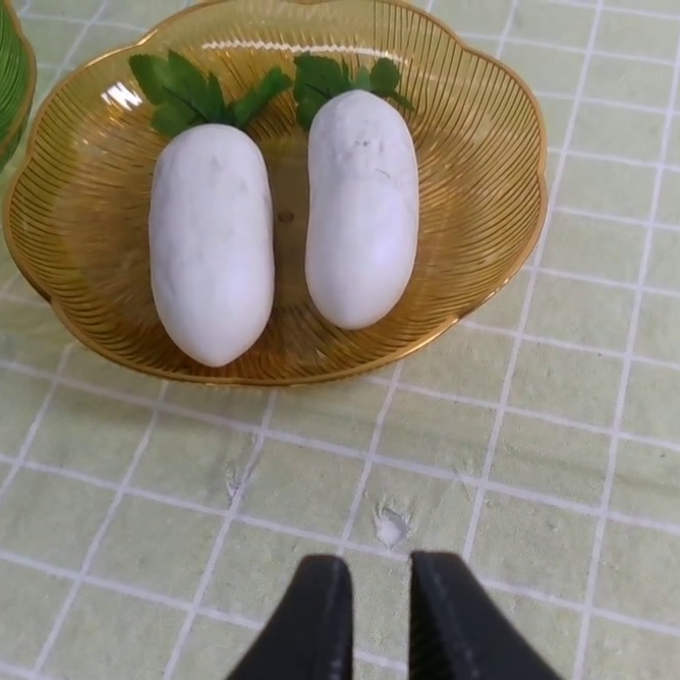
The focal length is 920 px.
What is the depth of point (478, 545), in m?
0.361
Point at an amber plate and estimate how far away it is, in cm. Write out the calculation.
Location: (80, 189)
Edge pixels: (8, 193), (547, 193)
Size in pixels = 547 − 8 = 539 px
True size ≈ 24.5 cm
Depth = focal length × true size / size in pixels = 920 × 24.5 / 539 = 41.8 cm
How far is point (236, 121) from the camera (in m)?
0.467
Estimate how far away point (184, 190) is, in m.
0.399
